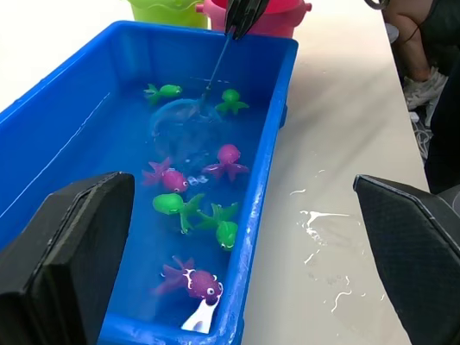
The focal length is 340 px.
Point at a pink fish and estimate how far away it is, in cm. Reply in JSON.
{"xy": [230, 154], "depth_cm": 28.2}
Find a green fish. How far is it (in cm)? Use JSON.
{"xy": [167, 90], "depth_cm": 36.0}
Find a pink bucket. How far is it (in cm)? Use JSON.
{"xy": [285, 21], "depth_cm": 33.7}
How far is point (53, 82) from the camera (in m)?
0.263
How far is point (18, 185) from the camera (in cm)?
24.8
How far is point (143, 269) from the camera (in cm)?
21.8
